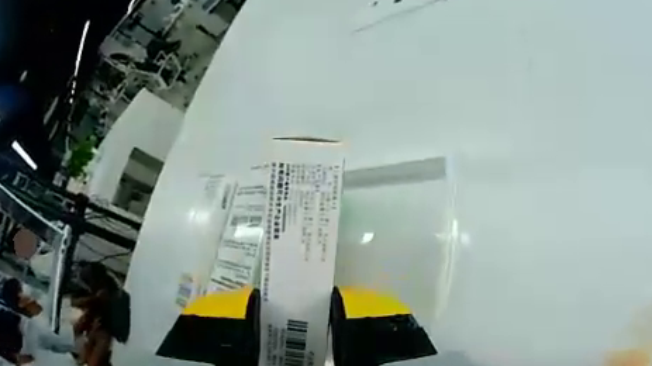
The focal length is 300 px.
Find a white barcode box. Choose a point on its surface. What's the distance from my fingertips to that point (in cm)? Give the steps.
Where the fingertips would meet: at (318, 277), depth ≈ 12.8 cm
White barcode box: at (306, 165), depth ≈ 11.1 cm
Forward = object depth − fingertip depth = 11.1 − 12.8 = -1.7 cm
Right of the fingertips ≈ -0.6 cm
Down from the fingertips ≈ -5.2 cm
Distance = √(forward² + right² + down²) = √((-1.7)² + (-0.6)² + (-5.2)²) = 5.5 cm
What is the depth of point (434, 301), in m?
0.13
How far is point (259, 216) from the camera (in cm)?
25.8
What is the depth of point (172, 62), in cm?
371.9
